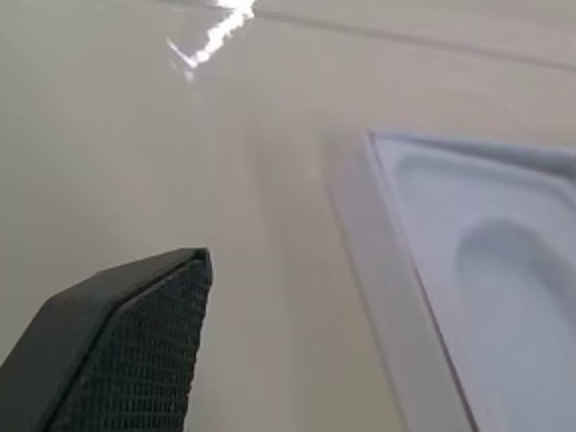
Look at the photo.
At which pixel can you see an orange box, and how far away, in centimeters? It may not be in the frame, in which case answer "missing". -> missing
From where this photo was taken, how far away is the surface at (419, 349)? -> about 18.8 cm
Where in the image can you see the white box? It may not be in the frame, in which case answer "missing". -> (363, 225)
